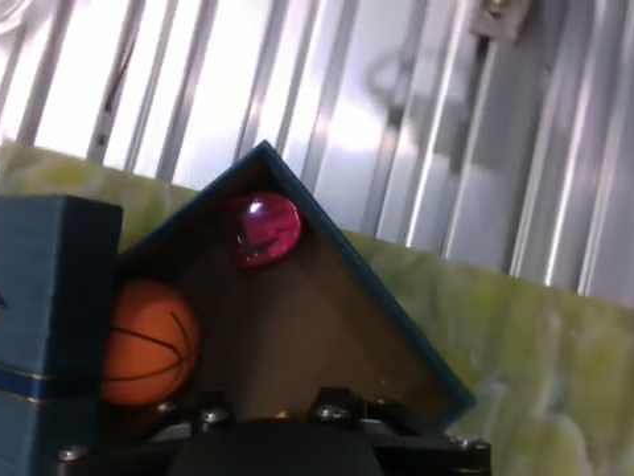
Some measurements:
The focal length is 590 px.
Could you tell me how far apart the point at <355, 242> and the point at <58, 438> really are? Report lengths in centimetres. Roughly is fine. About 18 centimetres apart.
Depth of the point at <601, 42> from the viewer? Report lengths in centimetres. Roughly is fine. The depth is 36 centimetres.
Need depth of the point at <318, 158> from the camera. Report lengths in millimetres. About 338 millimetres from the camera.
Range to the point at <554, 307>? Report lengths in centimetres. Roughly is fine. 34 centimetres from the camera.
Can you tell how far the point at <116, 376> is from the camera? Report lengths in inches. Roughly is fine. Roughly 10 inches.
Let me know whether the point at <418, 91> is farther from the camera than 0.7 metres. No.
